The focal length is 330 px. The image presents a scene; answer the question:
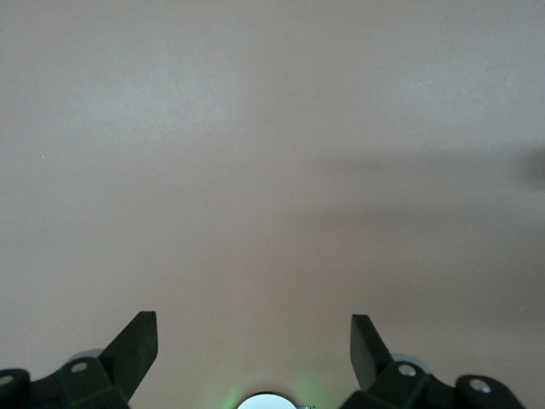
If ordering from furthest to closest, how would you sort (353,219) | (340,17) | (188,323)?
(188,323)
(353,219)
(340,17)

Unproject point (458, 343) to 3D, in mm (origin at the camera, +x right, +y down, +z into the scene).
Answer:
(387, 286, 690)

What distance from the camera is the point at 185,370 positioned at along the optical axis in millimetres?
699

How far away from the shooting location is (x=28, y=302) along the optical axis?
0.661 meters

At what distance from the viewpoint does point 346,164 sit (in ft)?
1.984

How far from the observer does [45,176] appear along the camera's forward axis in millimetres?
604

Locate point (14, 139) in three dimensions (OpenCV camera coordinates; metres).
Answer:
(-0.470, -0.124, 0.588)

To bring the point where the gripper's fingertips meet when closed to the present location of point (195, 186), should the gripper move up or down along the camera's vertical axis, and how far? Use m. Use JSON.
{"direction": "up", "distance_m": 0.103}

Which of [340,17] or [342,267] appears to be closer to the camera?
[340,17]

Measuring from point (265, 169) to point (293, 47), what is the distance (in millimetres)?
215

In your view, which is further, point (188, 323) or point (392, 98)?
point (188, 323)

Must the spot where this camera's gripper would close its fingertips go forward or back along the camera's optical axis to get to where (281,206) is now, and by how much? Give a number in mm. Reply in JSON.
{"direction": "forward", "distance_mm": 457}

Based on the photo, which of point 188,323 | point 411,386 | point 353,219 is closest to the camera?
point 411,386

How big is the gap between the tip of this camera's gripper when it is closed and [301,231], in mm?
472

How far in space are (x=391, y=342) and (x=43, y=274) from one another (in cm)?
71.8

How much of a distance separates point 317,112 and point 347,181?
0.138m

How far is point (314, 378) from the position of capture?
0.707 meters

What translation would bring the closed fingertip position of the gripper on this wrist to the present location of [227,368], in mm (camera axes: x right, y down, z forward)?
(-91, 279, 535)

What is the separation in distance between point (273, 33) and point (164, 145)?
0.270m

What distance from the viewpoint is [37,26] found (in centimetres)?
54.8

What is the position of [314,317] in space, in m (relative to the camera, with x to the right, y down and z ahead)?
(0.081, 0.223, 0.673)

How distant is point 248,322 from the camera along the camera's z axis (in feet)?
2.214

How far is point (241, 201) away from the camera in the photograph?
61.8 cm

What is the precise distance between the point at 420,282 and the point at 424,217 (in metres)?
0.134

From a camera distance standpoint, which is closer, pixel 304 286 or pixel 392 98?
pixel 392 98

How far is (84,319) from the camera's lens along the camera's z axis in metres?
0.670

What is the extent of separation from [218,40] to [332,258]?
44.4 centimetres
